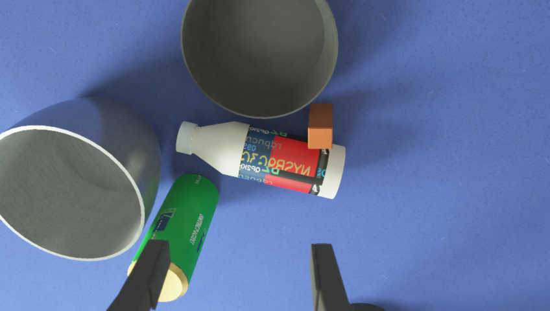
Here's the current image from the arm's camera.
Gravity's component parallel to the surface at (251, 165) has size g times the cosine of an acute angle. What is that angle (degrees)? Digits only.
84

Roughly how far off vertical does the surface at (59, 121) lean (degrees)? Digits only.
1

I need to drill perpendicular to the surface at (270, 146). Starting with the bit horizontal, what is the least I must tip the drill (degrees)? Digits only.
36

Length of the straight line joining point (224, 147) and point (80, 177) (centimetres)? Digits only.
19.4

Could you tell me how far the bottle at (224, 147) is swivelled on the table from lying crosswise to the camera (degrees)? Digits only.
12

